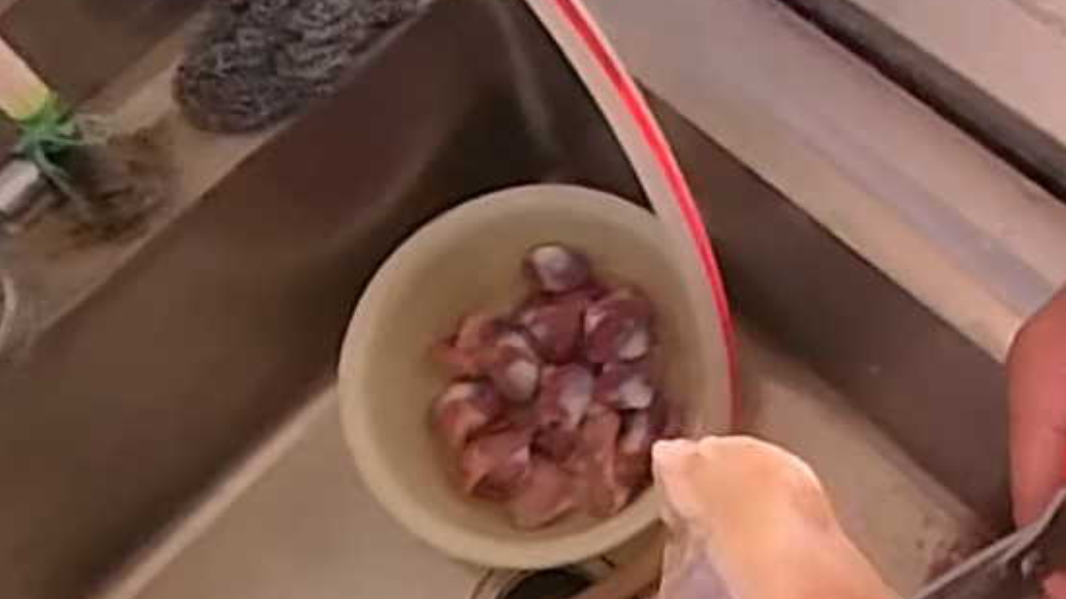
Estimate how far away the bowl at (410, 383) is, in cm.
84.6
